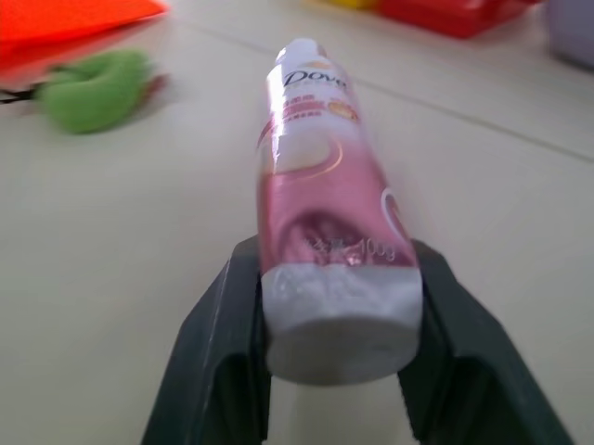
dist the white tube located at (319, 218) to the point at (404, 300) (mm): 20
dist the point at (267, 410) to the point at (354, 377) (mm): 17
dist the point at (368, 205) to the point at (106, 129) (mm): 203
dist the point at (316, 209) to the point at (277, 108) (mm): 54
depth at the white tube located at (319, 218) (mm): 66
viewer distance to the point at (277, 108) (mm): 110
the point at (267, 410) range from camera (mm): 64
